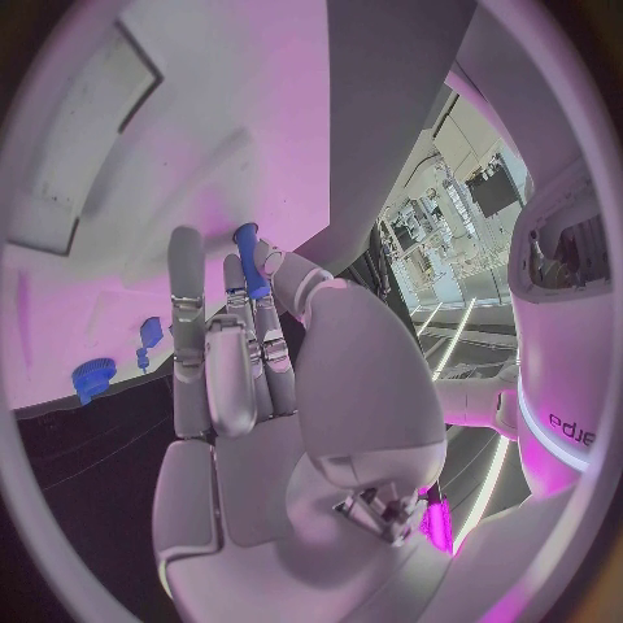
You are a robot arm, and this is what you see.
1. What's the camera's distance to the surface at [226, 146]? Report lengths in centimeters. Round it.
Around 7 cm
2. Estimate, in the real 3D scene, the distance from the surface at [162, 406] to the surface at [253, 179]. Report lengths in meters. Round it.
Around 0.99 m
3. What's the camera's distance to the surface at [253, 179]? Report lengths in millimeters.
Around 97 mm
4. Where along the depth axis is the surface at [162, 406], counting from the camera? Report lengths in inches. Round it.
Around 26 in
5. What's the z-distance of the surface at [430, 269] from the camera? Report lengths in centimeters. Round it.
Around 306 cm
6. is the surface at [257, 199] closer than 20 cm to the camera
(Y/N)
Y
